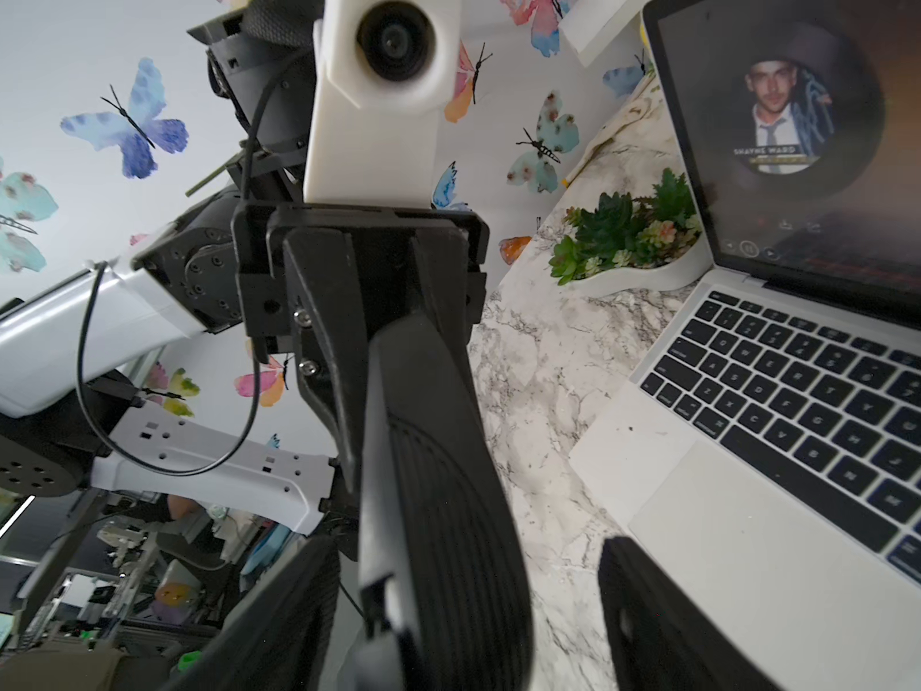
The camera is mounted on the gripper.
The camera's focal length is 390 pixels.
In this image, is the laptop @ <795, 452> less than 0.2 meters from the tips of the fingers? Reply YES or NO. NO
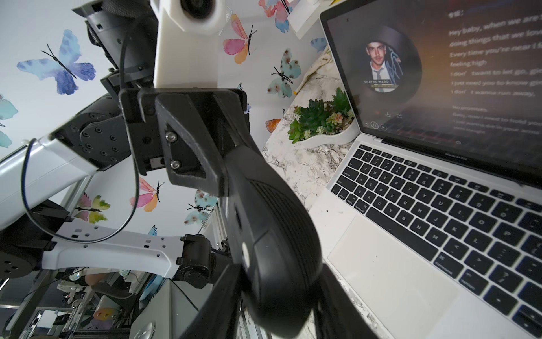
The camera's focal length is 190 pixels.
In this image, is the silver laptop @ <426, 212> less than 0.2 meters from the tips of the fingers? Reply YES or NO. NO
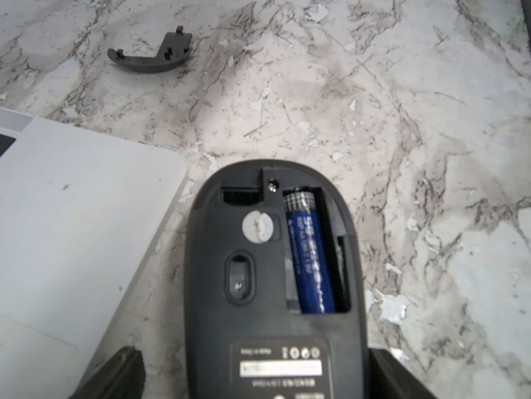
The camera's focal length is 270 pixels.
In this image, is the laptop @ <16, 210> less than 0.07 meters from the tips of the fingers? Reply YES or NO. NO
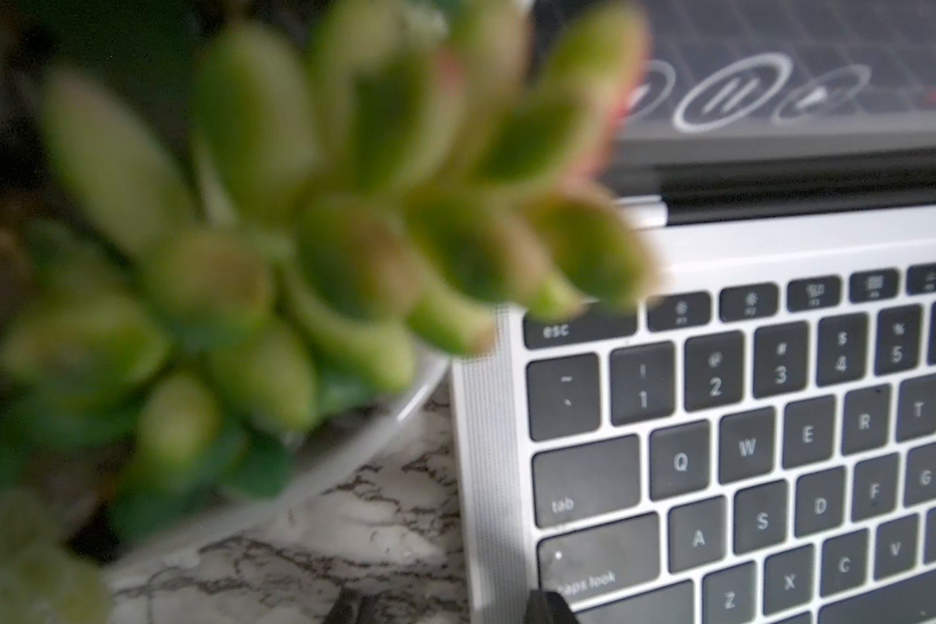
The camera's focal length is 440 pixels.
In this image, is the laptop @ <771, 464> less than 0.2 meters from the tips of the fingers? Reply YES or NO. YES
